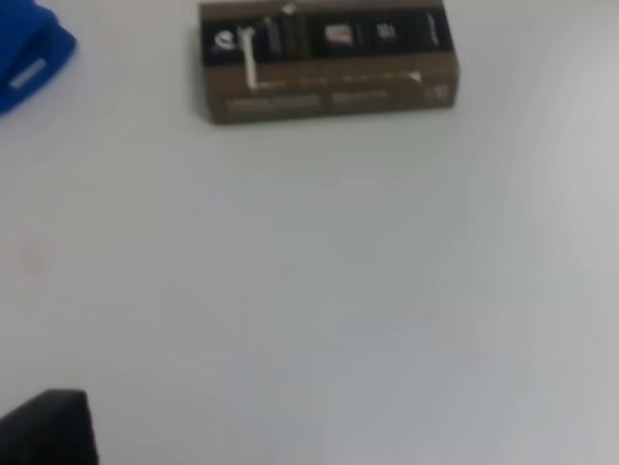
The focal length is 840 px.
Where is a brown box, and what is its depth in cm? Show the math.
Pixel: (285, 57)
Edge pixels: (203, 64), (452, 45)
Size in the image = sqrt((452 - 203)^2 + (64 - 45)^2) = 250 px
Physical size ≈ 14.2 cm
Depth = focal length * physical size / size in the image = 840 * 14.2 / 250 = 47.7 cm
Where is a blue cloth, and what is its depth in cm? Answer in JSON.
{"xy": [29, 46], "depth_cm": 48.2}
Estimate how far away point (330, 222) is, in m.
0.474
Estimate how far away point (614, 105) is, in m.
0.530
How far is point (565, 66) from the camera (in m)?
0.543
